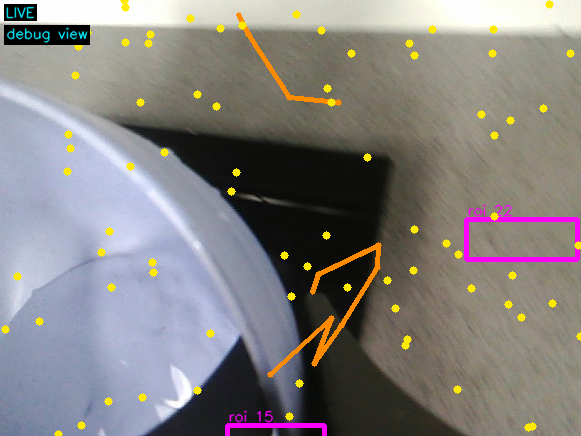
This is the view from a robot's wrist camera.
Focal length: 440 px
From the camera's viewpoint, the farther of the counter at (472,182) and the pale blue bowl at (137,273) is the counter.
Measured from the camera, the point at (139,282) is 151 millimetres away.
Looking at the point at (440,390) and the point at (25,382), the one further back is the point at (440,390).
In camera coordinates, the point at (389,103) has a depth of 356 millimetres.
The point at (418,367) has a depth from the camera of 300 millimetres.
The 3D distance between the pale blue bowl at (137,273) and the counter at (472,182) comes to 251 millimetres.
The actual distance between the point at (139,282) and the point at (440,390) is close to 225 millimetres.
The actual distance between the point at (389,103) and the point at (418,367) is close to 199 millimetres.
